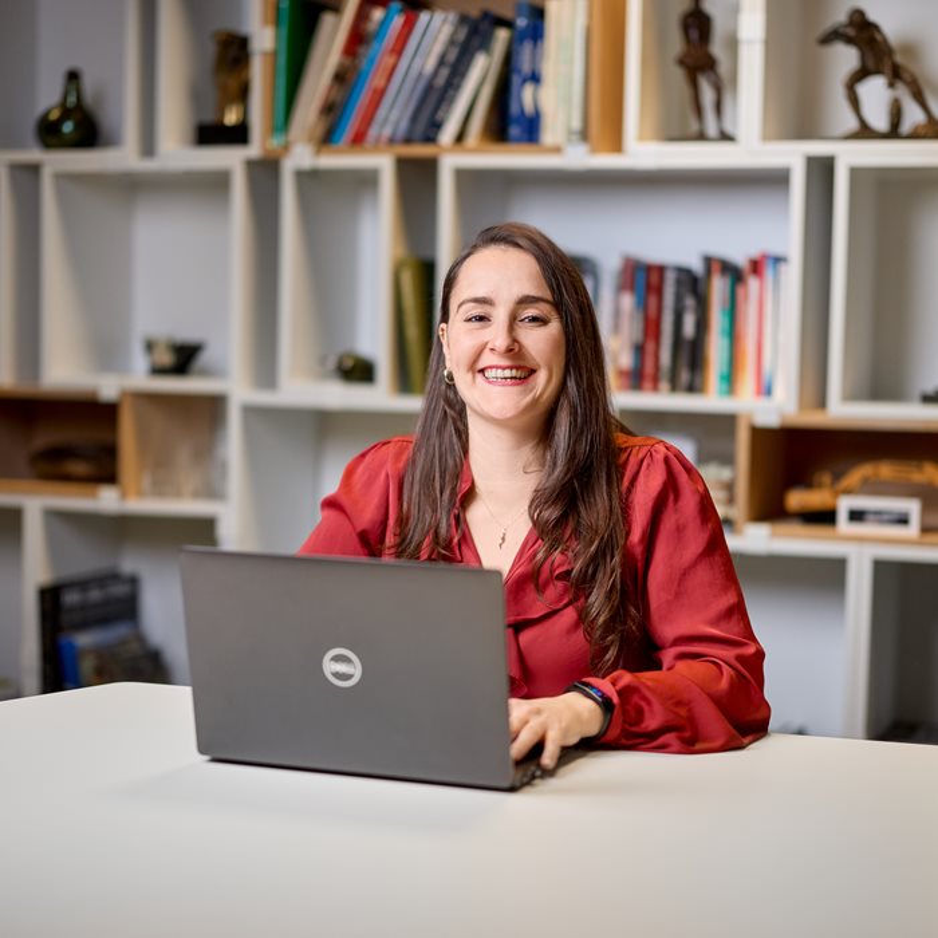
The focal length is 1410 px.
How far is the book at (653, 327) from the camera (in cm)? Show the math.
Edge pixels: (655, 263), (648, 391)
Actual size ≈ 26.8 cm
Size in the image = √((655 − 648)² + (391 − 263)²) = 128 px
Distance = focal length × actual size / size in the image = 1410 × 26.8 / 128 = 295.2 cm
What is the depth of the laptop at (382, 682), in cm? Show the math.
Edge pixels: (182, 552), (542, 773)
Actual size ≈ 39.6 cm
Size in the image = √((542 − 182)² + (773 − 552)²) = 422 px
Distance = focal length × actual size / size in the image = 1410 × 39.6 / 422 = 132.3 cm
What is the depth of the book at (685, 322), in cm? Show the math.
Edge pixels: (689, 269), (683, 391)
Actual size ≈ 25.5 cm
Size in the image = √((689 − 683)² + (391 − 269)²) = 122 px
Distance = focal length × actual size / size in the image = 1410 × 25.5 / 122 = 294.7 cm
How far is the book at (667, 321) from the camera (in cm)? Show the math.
Edge pixels: (671, 265), (663, 392)
Actual size ≈ 26.6 cm
Size in the image = √((671 − 663)² + (392 − 265)²) = 127 px
Distance = focal length × actual size / size in the image = 1410 × 26.6 / 127 = 295.3 cm
